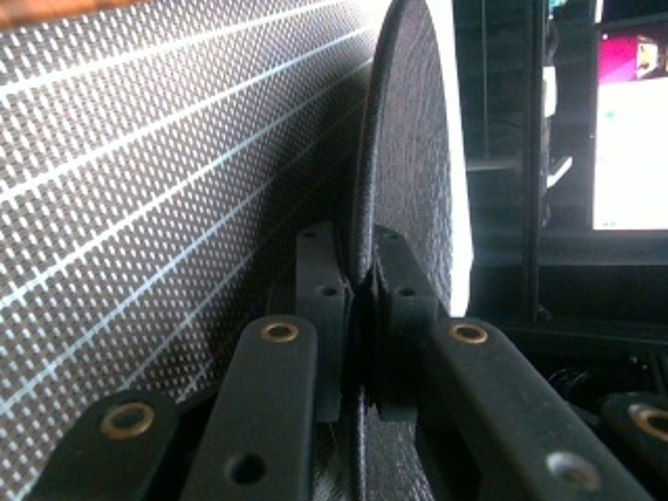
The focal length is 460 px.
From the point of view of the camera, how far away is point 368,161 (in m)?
0.10

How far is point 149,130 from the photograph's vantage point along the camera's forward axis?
0.08 metres

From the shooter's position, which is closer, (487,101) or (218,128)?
(218,128)

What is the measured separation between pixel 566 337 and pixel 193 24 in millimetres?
1379

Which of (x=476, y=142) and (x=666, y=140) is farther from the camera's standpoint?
(x=476, y=142)

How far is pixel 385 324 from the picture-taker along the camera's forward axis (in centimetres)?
8.2

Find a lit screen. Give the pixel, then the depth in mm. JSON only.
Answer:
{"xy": [662, 117], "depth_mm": 1382}

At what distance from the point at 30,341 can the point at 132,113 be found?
0.04 metres

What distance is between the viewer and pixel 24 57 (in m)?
0.06

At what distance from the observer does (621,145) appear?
1.44 m

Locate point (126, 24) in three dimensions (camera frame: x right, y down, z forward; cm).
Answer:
(-3.7, -4.0, 7.8)

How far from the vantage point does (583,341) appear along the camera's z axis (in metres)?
1.26

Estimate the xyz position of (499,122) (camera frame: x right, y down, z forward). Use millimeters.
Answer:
(578, -449, 1614)

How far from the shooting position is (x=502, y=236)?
170.8cm

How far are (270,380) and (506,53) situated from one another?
1.74 meters

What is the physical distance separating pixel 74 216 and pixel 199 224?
30 millimetres

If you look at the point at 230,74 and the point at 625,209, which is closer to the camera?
the point at 230,74

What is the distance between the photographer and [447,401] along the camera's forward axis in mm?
64
